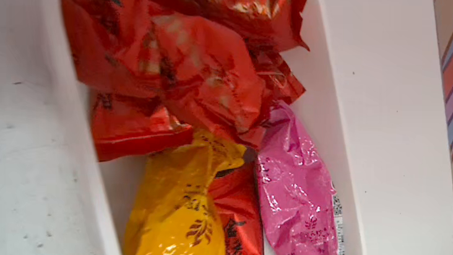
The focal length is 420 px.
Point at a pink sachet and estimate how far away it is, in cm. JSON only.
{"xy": [297, 196], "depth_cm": 28.6}
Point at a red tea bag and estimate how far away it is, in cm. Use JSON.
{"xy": [256, 2], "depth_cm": 23.6}
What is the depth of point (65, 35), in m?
0.169
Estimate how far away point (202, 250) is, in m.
0.216
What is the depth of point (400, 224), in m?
0.430
